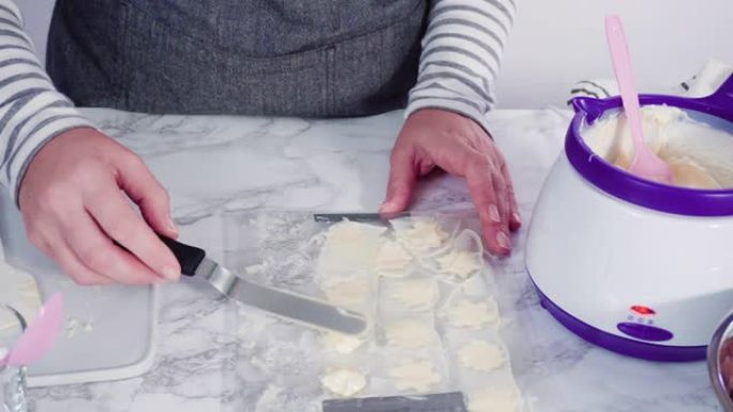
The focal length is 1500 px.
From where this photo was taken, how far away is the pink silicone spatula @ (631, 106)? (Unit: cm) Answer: 112.9 cm.
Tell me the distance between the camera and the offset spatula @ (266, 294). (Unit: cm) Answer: 116.6 cm.
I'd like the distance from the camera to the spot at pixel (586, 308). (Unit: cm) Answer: 111.8 cm.
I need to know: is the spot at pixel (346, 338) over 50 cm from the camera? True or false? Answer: True.
